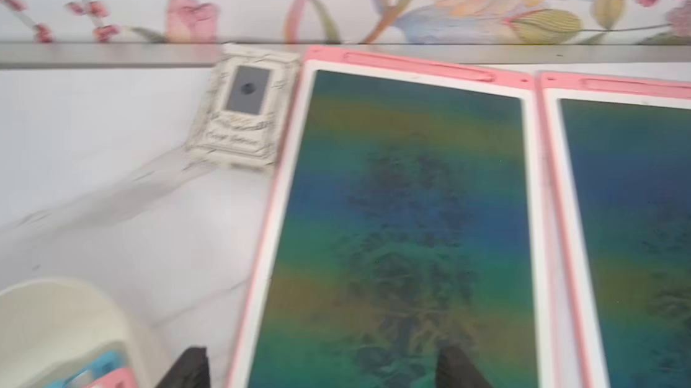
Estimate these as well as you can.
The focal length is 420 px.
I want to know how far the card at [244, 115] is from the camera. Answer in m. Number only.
0.308
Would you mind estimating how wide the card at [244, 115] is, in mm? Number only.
64
